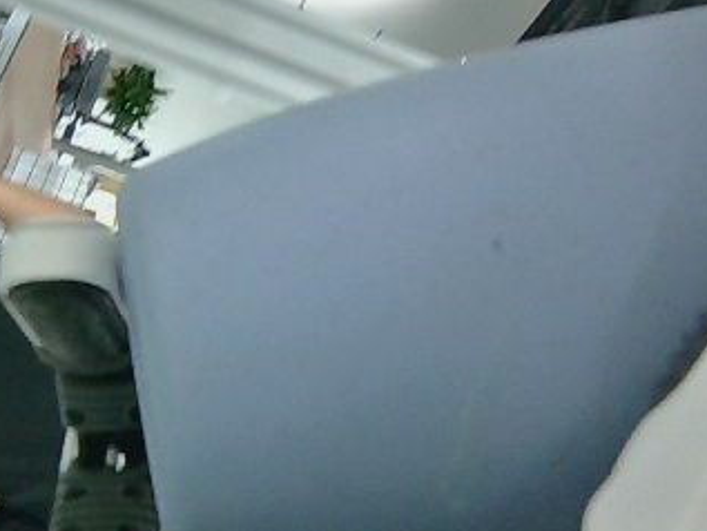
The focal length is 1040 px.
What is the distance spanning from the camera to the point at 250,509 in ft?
0.365

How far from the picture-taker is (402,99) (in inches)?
4.58

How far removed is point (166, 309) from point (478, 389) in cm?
3.5

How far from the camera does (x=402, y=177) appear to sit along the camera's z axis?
11.2 cm

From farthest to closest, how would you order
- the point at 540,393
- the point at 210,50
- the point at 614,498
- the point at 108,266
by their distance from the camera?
the point at 210,50
the point at 108,266
the point at 540,393
the point at 614,498

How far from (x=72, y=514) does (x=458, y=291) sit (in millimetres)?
82

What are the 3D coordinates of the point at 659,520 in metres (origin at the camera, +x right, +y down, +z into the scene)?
(0.023, 0.019, 0.078)

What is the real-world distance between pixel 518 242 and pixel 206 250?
34 mm

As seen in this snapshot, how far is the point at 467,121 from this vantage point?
0.371 ft

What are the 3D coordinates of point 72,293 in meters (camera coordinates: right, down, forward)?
(-0.037, 0.004, 0.136)

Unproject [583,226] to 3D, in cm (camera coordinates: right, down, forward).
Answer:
(2.3, -0.4, 10.8)

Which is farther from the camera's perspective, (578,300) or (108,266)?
(108,266)

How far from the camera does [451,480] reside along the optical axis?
10.8 cm

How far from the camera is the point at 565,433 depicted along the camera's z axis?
0.349 ft

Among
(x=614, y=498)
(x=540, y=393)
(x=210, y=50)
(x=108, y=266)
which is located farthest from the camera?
(x=210, y=50)

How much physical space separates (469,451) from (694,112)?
42 millimetres

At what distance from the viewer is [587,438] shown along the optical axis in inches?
4.19

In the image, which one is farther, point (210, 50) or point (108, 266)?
point (210, 50)

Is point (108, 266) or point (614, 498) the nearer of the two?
point (614, 498)

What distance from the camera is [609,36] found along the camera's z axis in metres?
0.114

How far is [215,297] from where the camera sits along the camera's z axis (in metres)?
0.113
